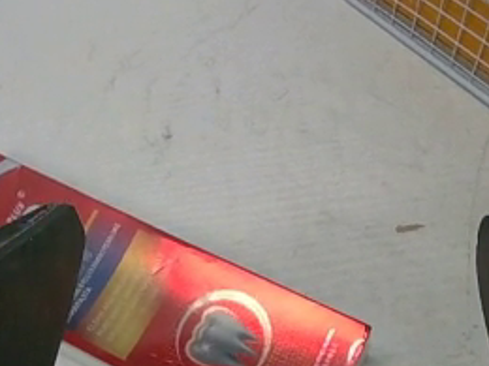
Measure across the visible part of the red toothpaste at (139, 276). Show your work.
Real size ≈ 5.3 cm
Edge pixels: (95, 357), (164, 233)
Size in the image = √((164 − 95)² + (357 − 233)²) = 142 px
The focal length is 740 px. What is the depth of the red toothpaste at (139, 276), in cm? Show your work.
Distance = focal length × real size / size in the image = 740 × 5.3 / 142 = 27.6 cm
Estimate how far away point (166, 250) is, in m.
0.287
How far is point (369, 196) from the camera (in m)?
0.340
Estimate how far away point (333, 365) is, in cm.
26.3
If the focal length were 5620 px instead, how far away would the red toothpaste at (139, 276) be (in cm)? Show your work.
Distance = focal length × real size / size in the image = 5620 × 5.3 / 142 = 209.8 cm
